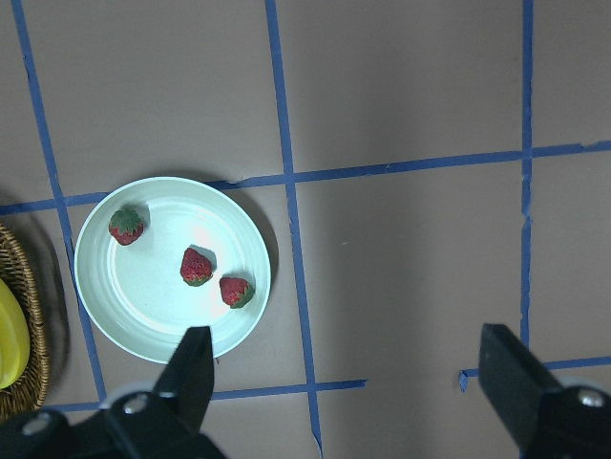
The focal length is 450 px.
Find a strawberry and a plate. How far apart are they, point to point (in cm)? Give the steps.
Strawberry: at (126, 227), depth ≈ 43.6 cm
Plate: at (135, 294), depth ≈ 47.5 cm
Gap across the image ≈ 7.1 cm
Depth gap = 47.5 − 43.6 = 3.9 cm
Total distance = √(gap across the image² + depth gap²) = √(7.1² + 3.9²) = 8.1 cm
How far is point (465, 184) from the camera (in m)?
0.45
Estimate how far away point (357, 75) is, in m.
0.43
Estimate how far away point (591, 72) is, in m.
0.43
